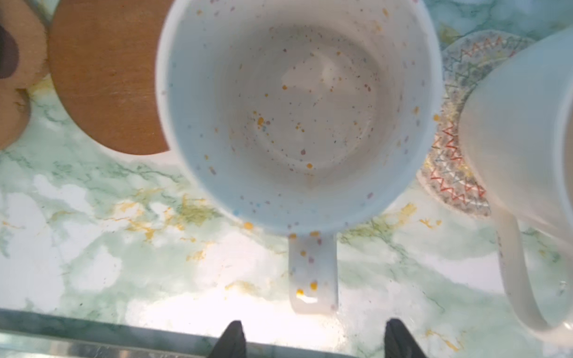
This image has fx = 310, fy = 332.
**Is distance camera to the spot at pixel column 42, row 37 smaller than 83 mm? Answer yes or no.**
no

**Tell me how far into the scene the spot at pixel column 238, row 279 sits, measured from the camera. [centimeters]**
Along the camera's viewing axis, the spot at pixel column 238, row 279 is 22.1 cm out.

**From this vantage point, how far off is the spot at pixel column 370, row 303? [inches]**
From the viewpoint of this photo, the spot at pixel column 370, row 303 is 8.4 in away.

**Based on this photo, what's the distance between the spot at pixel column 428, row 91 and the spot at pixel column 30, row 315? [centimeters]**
The distance of the spot at pixel column 428, row 91 from the spot at pixel column 30, row 315 is about 29.5 cm.

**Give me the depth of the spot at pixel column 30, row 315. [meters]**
The depth of the spot at pixel column 30, row 315 is 0.243 m.

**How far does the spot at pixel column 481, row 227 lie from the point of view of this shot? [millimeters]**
The distance from the camera to the spot at pixel column 481, row 227 is 197 mm.

